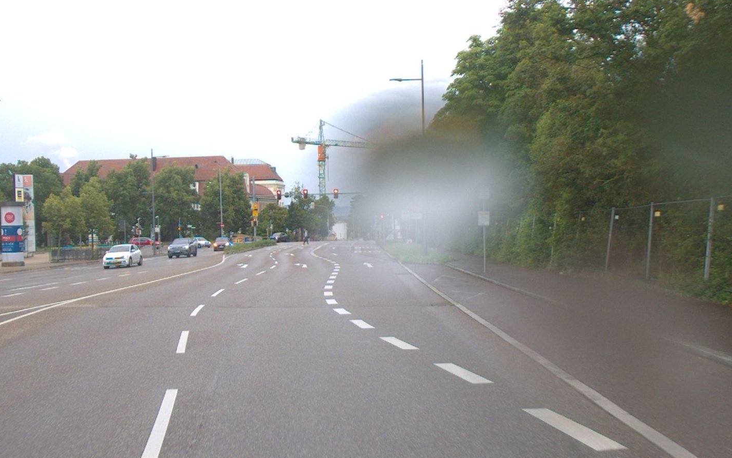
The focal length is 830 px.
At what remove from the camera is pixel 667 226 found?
23.7 m

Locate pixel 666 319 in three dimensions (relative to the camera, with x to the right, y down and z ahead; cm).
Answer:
(484, 139, 1359)

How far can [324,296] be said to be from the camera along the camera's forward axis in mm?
22217

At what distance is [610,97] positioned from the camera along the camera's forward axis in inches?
878

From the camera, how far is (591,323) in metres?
14.2

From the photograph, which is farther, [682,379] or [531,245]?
[531,245]

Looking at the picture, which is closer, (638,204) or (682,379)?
(682,379)

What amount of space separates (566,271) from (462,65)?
20.9 m

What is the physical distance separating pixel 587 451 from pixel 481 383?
9.39 ft

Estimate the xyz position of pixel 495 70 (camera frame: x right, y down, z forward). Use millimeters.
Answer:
(7100, -8270, 46109)

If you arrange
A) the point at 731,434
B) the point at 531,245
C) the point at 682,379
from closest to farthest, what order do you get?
the point at 731,434, the point at 682,379, the point at 531,245

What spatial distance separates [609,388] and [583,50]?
17616 millimetres

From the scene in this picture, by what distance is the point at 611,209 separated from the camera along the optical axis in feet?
83.2

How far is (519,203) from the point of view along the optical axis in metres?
39.9

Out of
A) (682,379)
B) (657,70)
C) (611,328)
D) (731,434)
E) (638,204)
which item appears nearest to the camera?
(731,434)

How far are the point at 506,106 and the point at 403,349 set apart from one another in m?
34.3

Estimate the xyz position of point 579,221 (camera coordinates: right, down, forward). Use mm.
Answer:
(7001, -235, 27639)

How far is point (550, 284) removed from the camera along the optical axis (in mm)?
22853

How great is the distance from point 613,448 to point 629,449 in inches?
9.5

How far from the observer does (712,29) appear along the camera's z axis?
1356 cm

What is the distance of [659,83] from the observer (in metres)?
21.9

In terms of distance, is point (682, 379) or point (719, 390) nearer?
point (719, 390)

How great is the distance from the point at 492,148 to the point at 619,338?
31095 millimetres
